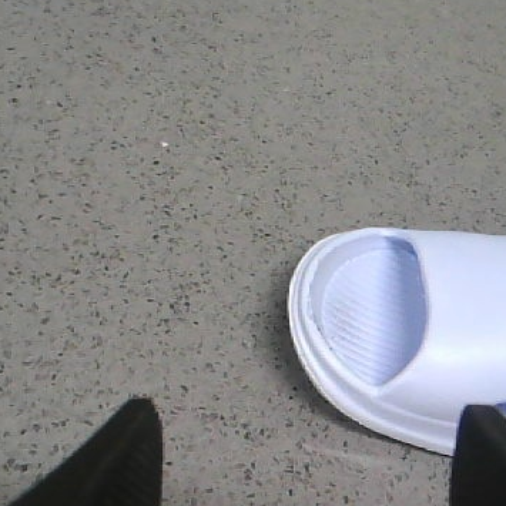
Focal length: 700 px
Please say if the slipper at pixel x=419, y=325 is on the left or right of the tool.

right

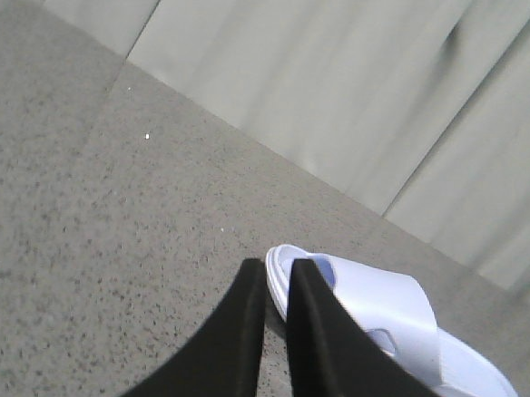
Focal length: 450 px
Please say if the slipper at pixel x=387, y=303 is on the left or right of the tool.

right

